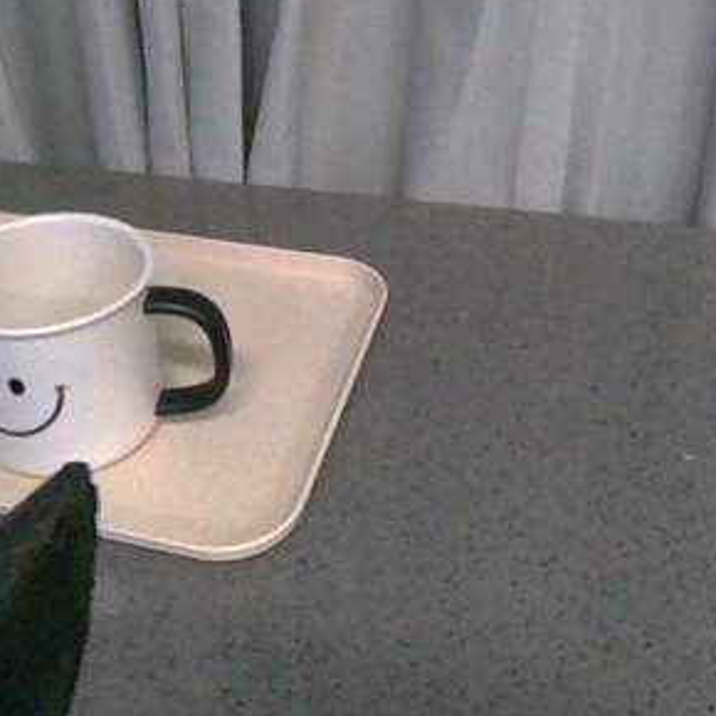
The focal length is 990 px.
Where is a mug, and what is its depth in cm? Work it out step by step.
Location: (45, 302)
Endpoints: (44, 216), (128, 454)
Size in the image = √((128 − 44)² + (454 − 216)²) = 252 px
Actual size ≈ 11.9 cm
Distance from the camera = focal length × actual size ÷ size in the image = 990 × 11.9 ÷ 252 = 46.8 cm
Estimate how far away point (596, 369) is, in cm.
51.3
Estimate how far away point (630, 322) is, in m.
0.55
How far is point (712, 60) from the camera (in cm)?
58.9
